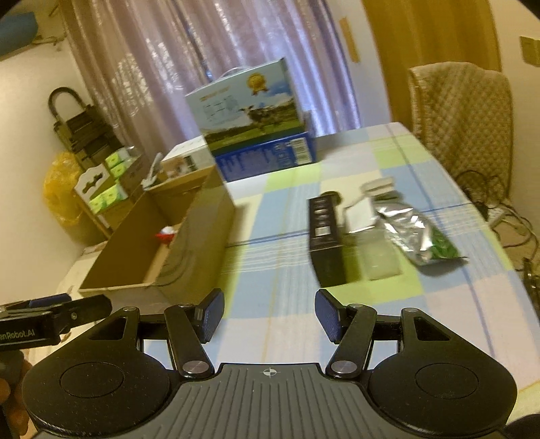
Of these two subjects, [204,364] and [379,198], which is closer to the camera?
[204,364]

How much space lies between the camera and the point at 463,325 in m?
0.234

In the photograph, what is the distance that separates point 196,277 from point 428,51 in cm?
89.9

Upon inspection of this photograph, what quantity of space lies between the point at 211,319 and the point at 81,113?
7.540 ft

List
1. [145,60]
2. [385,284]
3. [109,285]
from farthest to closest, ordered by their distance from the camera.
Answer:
[145,60] → [109,285] → [385,284]

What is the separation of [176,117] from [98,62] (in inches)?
35.33

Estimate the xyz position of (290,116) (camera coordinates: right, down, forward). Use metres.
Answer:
(0.053, -0.295, 0.590)

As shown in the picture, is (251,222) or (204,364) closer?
(204,364)

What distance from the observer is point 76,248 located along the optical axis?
146.1cm

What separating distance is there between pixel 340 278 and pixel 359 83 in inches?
44.84

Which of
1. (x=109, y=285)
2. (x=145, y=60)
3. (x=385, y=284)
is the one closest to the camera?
(x=385, y=284)

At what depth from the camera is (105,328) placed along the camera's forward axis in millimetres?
69

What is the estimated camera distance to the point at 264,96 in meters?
0.561

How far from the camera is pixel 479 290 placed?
0.254 metres

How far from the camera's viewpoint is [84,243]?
59.89 inches

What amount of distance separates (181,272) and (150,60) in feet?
5.724

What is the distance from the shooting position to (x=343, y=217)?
0.468m

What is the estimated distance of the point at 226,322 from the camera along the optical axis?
1.239 feet

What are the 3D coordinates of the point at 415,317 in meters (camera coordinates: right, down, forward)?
(0.053, 0.030, 0.077)

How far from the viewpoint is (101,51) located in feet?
4.068

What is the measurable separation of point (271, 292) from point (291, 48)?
1470 millimetres

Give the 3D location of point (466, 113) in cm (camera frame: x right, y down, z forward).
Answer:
(64.0, -39.0, 56.4)

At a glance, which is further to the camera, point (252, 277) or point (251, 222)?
point (251, 222)
